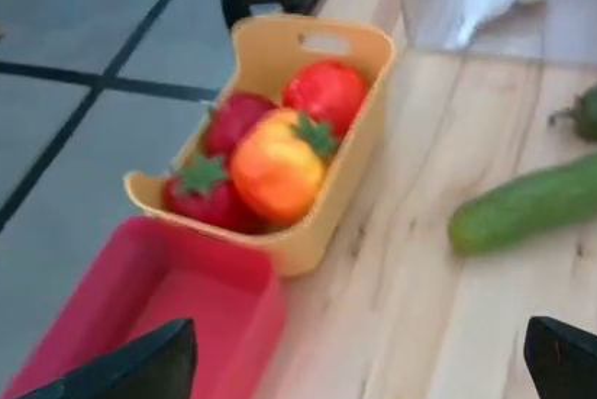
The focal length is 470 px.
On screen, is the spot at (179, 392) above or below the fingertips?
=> Below.
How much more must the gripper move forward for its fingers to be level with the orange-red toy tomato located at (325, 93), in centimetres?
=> 28.5 centimetres.
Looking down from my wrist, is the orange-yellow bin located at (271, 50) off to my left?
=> Yes.
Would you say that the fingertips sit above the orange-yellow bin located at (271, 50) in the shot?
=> No.
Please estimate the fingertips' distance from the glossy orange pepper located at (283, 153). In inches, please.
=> 8.3 inches.
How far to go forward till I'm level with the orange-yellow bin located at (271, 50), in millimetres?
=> 349 millimetres.
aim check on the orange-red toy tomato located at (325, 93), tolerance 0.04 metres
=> No.
